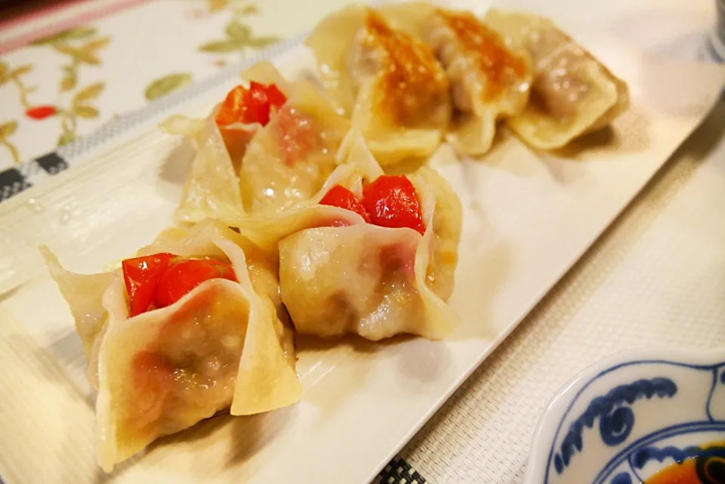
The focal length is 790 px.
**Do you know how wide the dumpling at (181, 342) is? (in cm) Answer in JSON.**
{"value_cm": 4.3}

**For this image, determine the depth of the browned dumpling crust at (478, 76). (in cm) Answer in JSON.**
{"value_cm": 25.0}

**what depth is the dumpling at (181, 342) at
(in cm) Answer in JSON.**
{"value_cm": 17.5}

